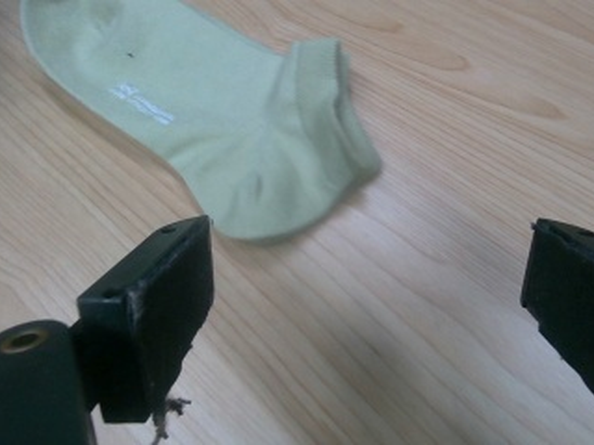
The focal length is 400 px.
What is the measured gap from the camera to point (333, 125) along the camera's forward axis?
168 mm

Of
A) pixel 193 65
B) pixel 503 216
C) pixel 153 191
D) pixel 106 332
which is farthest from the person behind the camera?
pixel 193 65

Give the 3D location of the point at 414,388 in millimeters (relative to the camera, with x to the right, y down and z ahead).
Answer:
(41, 58, 137)

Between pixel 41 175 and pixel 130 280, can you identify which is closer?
pixel 130 280

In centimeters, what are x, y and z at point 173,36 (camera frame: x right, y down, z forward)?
(-6.2, -9.5, 21.0)

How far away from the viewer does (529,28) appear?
0.203 metres

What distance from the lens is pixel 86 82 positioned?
210 millimetres

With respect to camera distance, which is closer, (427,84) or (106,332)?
(106,332)

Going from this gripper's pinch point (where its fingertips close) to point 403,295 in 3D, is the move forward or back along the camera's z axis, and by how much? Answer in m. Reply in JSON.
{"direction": "forward", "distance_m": 0.039}

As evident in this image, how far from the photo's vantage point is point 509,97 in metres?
0.185

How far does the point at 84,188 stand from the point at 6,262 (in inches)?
1.66

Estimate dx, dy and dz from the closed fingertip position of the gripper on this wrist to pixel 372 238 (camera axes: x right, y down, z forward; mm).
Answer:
(13, 0, 51)

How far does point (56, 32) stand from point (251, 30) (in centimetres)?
10.3

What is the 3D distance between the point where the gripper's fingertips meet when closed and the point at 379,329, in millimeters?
50

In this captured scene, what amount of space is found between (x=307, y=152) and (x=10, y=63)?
174mm

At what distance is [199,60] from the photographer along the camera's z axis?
208mm

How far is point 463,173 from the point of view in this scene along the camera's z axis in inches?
6.72

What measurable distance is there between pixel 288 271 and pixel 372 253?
0.034m

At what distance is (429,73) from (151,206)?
147 millimetres

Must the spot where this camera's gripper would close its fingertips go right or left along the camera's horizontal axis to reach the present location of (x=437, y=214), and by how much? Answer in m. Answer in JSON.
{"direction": "right", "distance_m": 0.041}

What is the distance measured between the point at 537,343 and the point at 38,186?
0.218 m

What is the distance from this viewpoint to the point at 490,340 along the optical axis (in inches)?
5.53

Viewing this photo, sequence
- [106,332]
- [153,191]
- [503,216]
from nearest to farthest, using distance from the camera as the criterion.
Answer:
[106,332] < [503,216] < [153,191]

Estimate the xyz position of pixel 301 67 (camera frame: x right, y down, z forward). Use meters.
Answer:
(0.002, -0.068, 0.176)

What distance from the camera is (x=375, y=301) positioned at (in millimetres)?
151

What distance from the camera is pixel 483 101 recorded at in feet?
0.611

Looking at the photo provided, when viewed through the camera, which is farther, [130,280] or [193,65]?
[193,65]
